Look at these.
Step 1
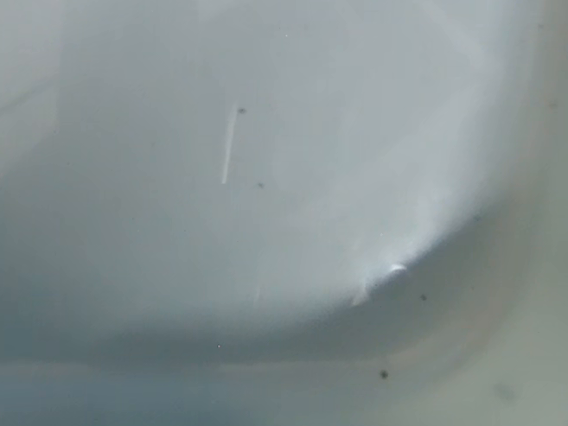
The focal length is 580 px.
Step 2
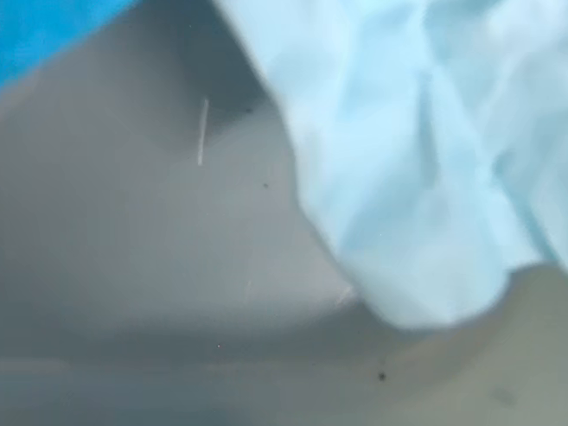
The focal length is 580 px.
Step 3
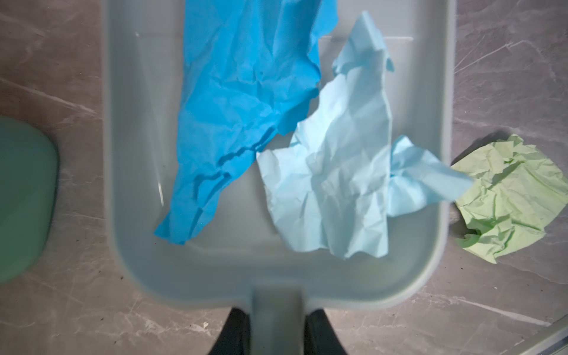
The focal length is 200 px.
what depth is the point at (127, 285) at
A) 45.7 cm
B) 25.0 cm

B

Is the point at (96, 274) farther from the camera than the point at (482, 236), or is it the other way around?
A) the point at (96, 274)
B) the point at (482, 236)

A

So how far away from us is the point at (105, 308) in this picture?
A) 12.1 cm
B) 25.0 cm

B

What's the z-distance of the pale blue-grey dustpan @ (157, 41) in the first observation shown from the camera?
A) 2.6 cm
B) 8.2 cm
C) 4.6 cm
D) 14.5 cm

B

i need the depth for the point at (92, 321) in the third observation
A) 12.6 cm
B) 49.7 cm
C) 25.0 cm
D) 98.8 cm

C

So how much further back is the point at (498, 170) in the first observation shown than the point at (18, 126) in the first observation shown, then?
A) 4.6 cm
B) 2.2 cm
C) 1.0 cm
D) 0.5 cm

B

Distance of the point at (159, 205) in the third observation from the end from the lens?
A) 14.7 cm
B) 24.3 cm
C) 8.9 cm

C

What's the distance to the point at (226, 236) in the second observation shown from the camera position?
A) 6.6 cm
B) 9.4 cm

B

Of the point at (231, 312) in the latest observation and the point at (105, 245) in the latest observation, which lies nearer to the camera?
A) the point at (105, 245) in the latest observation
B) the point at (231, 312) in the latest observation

B

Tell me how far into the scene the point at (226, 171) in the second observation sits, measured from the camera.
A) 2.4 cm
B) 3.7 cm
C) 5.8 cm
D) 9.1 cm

D

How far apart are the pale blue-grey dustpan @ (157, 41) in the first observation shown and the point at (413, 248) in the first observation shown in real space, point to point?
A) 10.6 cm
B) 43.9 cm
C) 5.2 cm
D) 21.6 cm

C

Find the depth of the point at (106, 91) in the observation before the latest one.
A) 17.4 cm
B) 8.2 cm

B

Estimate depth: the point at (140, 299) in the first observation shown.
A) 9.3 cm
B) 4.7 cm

A

